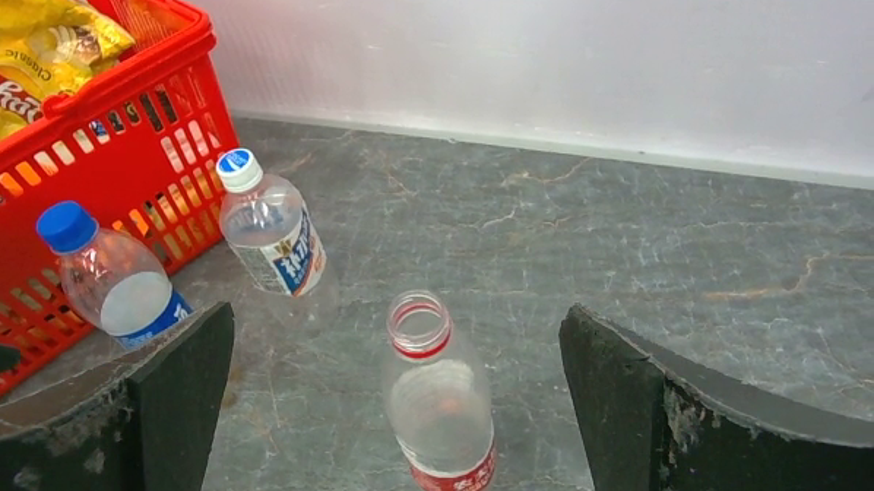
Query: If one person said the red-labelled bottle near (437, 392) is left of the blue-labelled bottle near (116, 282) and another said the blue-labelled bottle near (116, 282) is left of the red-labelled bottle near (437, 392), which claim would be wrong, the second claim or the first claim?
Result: the first claim
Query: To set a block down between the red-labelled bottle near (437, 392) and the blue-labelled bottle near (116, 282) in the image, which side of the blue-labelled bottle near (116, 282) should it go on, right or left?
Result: right
